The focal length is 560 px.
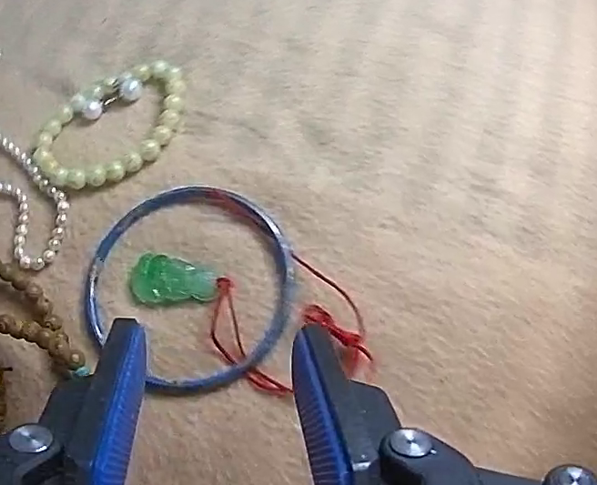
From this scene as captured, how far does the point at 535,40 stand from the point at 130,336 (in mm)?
208

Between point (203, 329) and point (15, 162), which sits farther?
point (15, 162)

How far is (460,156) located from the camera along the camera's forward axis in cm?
20.0

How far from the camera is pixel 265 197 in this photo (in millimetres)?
196

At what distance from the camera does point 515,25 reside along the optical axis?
22.4 cm

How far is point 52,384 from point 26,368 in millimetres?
12

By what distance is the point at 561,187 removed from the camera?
194 mm

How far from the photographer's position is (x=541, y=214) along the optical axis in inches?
7.48

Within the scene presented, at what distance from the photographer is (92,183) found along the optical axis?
19.7 cm

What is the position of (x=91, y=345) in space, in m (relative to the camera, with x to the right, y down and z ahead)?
(-0.069, 0.036, 0.178)

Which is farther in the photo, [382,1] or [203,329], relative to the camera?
[382,1]

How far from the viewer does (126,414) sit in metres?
0.092

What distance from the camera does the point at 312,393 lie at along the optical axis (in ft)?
0.327

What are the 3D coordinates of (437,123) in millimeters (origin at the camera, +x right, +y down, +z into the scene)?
(53, -44, 205)

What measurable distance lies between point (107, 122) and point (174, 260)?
0.069m

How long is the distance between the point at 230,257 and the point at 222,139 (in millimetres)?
47

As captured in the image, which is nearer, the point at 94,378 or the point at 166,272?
the point at 94,378

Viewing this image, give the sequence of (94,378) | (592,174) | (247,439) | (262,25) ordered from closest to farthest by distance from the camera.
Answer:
1. (94,378)
2. (247,439)
3. (592,174)
4. (262,25)

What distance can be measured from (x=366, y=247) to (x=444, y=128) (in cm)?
5.7

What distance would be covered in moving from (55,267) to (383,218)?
11.7 centimetres

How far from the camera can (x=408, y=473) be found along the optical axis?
0.078m

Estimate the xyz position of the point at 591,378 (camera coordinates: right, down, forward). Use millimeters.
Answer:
(100, 47, 168)

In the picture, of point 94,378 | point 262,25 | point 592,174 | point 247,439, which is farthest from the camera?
point 262,25
